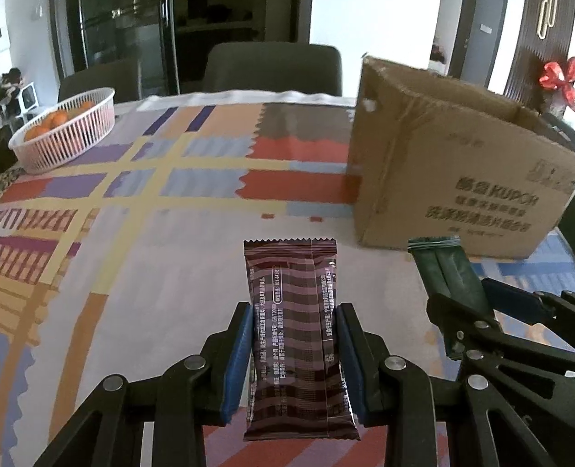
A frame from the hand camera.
Tell me how far it is between the tablecloth at (160, 203) and the brown striped snack bar at (295, 331). Use a full sentence. -> The real-world distance between the tablecloth at (160, 203) and the brown striped snack bar at (295, 331) is approximately 24.9 cm.
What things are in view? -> There's a dark brown bar, a dark green bar, a cardboard box, a basket with orange things in it, a striped tablecloth, chairs and a black gripper.
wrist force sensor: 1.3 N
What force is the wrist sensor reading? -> The wrist sensor reads 1.3 N.
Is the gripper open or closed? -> It's open.
Does the camera see the surface at (291, 40) at a greater distance than the brown striped snack bar at (295, 331)? (Y/N) -> Y
How far back from the lens is the surface at (208, 198)? Use a full sentence. -> In this image, the depth of the surface at (208, 198) is roughly 30.7 cm.
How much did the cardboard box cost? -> The photo can't show that.
What's the camera depth reading for the surface at (419, 234)? Use a full sentence. -> In this image, the depth of the surface at (419, 234) is roughly 23.8 cm.
